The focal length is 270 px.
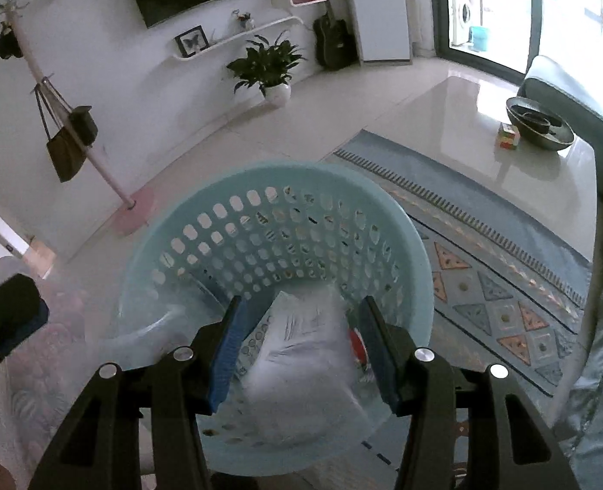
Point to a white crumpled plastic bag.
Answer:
(306, 348)

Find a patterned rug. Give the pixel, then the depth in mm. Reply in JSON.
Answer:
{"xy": [500, 296], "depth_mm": 357}

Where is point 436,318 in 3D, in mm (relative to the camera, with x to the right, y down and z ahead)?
(211, 117, 368)

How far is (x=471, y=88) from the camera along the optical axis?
0.760 meters

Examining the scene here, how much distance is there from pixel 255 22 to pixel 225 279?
1889mm

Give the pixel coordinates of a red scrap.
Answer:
(358,343)

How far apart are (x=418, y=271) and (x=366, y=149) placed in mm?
535

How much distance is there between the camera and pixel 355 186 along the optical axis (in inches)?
8.57

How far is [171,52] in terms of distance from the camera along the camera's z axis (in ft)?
3.725

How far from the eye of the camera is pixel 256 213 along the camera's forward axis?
28.7 centimetres

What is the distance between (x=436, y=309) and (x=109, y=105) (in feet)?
5.698

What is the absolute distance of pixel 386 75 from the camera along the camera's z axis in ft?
5.578

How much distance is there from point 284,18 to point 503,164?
178.7 centimetres

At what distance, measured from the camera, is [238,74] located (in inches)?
56.01

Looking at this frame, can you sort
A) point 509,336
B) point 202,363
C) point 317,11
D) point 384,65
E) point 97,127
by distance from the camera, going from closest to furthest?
point 202,363 < point 509,336 < point 97,127 < point 317,11 < point 384,65

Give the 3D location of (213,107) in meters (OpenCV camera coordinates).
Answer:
(-0.596, -0.927, 1.560)

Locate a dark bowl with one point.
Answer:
(539, 123)

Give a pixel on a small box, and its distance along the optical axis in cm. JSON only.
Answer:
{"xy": [509, 136], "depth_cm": 52.3}

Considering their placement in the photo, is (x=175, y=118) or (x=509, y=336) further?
(x=175, y=118)

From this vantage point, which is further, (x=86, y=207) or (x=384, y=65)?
(x=384, y=65)

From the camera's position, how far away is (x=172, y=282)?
0.258 metres

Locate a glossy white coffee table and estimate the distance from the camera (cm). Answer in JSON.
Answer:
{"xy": [500, 166], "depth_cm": 51.2}

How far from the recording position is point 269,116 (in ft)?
5.261
